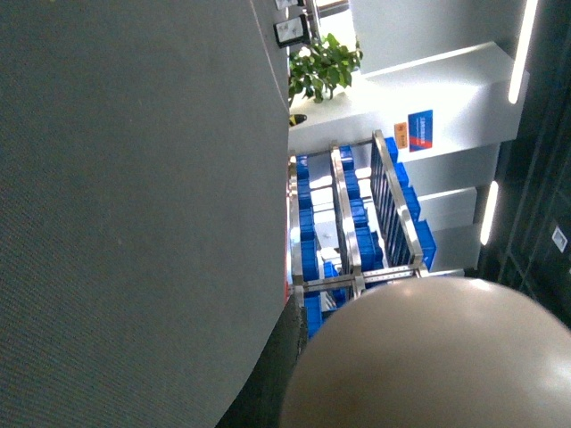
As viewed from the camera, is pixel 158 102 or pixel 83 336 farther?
pixel 158 102

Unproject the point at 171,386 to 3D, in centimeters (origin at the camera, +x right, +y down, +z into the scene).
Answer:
(-10.7, 14.4, 31.0)

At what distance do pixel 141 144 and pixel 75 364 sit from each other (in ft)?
0.658

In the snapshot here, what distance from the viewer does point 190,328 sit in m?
0.360

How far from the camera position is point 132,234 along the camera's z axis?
29.9cm

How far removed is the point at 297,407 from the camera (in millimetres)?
71

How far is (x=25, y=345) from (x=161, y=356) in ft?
0.419

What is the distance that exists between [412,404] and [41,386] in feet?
0.708

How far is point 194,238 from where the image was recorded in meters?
0.412

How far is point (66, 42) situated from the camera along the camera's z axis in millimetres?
264

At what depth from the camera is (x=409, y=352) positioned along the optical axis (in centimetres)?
6.8

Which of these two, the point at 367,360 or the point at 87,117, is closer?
the point at 367,360

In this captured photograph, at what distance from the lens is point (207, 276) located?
425 millimetres

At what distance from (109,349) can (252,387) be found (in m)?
0.215

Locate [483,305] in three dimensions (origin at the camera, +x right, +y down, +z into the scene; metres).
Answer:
(0.038, 0.017, 0.072)

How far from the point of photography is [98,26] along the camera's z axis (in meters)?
0.306

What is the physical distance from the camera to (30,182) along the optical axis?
0.699 ft

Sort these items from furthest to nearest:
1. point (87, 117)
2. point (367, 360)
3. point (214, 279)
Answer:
point (214, 279) → point (87, 117) → point (367, 360)

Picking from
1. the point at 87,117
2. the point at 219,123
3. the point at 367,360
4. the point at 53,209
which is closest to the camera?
the point at 367,360

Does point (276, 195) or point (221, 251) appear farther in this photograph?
point (276, 195)

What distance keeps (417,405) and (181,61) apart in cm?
51.0

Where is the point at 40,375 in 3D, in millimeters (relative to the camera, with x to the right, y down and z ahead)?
(-140, 85, 196)

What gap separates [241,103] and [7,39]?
1.787 ft
